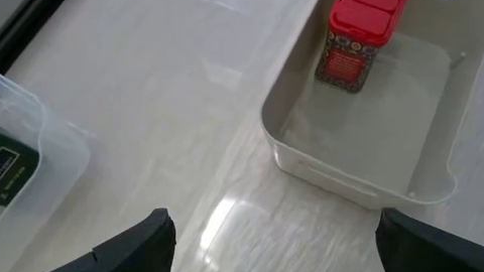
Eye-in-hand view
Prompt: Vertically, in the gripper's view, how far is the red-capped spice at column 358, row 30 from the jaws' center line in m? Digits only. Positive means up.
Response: +0.070

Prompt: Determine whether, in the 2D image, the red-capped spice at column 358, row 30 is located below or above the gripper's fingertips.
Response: above

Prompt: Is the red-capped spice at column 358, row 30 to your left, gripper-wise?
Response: no

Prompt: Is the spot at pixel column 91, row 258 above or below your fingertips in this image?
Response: below

